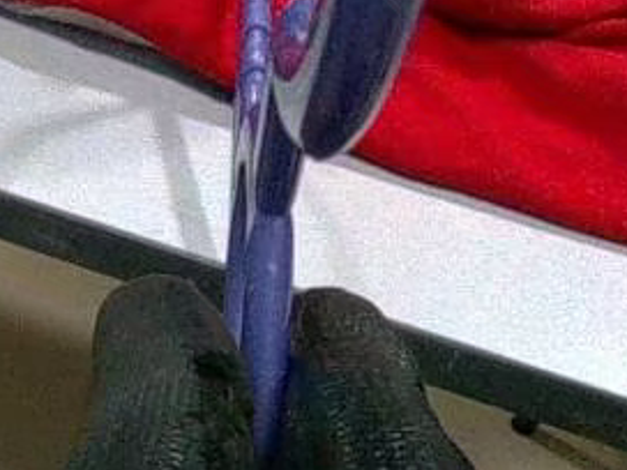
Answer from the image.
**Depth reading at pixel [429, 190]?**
264 mm.

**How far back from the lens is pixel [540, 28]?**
294 mm.

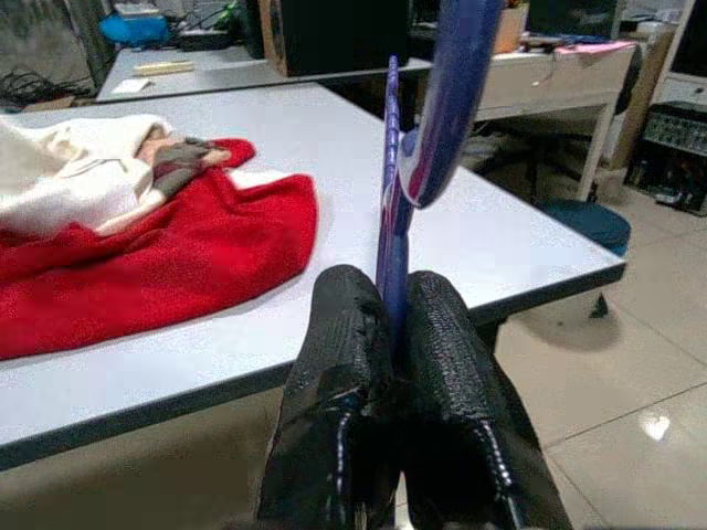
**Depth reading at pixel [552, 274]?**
313 mm.

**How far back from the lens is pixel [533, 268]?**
320 mm.

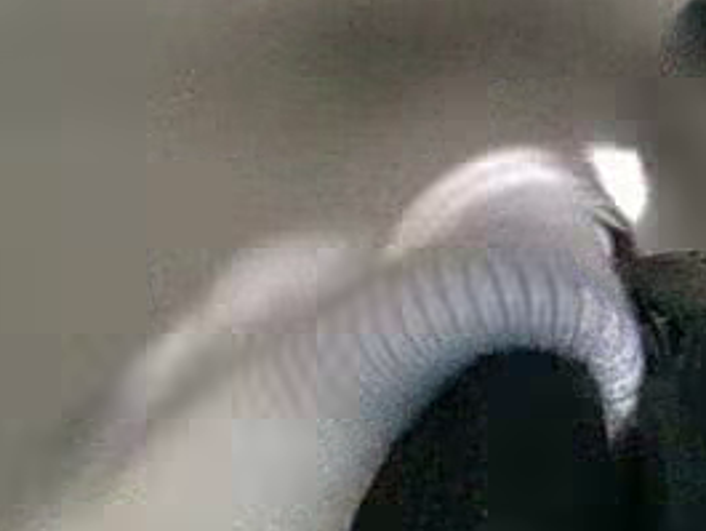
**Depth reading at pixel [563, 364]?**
71 mm.

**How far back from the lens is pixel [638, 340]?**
73 mm.

